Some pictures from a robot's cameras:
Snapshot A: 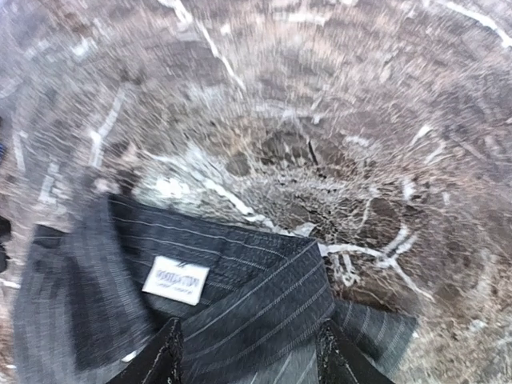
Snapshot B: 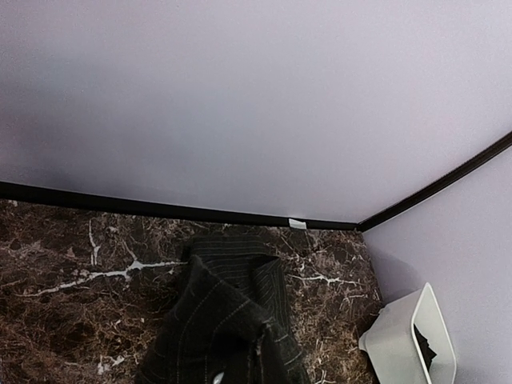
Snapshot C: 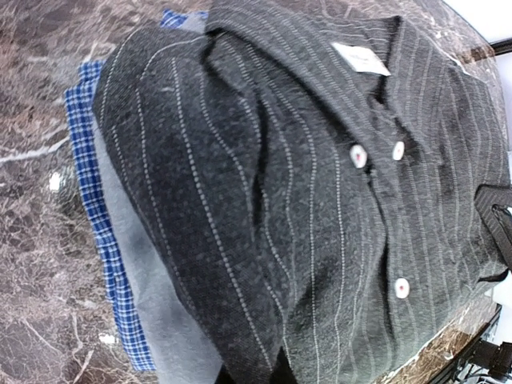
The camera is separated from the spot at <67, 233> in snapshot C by 15.6 cm.
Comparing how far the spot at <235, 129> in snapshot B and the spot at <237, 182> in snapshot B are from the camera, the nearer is the spot at <235, 129> in snapshot B.
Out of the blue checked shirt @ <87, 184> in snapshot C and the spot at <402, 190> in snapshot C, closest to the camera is the blue checked shirt @ <87, 184> in snapshot C.
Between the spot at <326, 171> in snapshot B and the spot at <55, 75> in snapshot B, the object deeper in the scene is the spot at <326, 171> in snapshot B.
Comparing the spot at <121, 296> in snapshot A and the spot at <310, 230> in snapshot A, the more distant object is the spot at <310, 230> in snapshot A.
